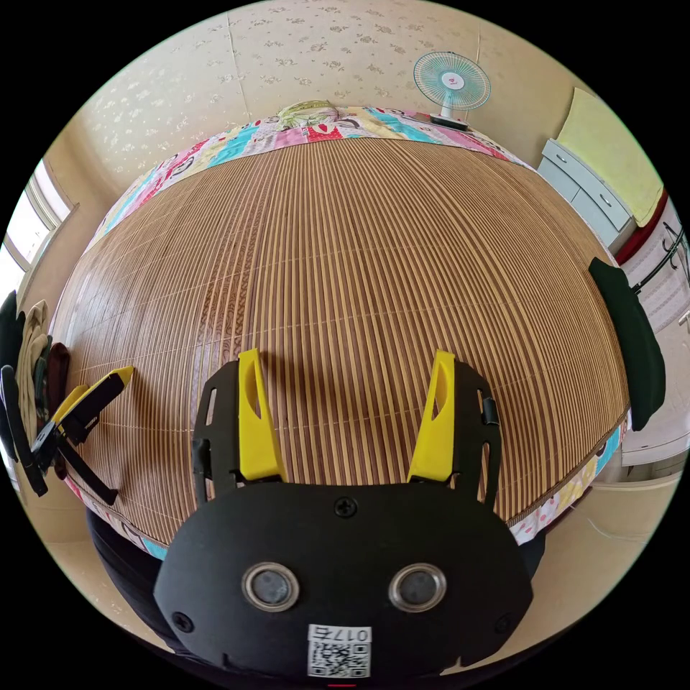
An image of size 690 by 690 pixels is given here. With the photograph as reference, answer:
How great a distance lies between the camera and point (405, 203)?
22.3cm

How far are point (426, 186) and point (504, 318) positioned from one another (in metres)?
0.252

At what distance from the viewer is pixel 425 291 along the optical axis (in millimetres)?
172

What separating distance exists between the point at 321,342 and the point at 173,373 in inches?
5.88

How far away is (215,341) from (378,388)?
14.8cm

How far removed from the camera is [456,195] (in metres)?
0.241

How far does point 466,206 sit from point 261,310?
1.084ft

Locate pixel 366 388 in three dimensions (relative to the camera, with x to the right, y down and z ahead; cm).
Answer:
(1.7, 2.6, 14.4)

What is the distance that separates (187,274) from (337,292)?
7.65 inches

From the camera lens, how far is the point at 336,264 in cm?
18.5

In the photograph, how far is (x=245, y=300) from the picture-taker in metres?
0.175

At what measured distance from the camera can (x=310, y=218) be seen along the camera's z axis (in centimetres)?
21.4

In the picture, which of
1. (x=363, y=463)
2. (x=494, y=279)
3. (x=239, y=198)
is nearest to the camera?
(x=363, y=463)

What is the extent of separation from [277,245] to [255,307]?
0.082 metres

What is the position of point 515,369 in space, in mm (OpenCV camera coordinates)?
(157, 15, 145)

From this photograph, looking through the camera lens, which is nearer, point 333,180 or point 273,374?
point 273,374

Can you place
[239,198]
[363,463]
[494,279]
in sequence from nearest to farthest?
[363,463] → [494,279] → [239,198]

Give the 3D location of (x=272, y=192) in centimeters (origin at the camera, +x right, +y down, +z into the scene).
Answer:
(-11.2, -25.1, 24.7)

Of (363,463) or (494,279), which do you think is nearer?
(363,463)

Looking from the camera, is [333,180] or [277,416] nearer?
[277,416]

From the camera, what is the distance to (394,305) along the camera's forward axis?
0.548 feet

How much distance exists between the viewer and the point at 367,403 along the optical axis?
0.141 meters

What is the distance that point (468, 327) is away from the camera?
159mm
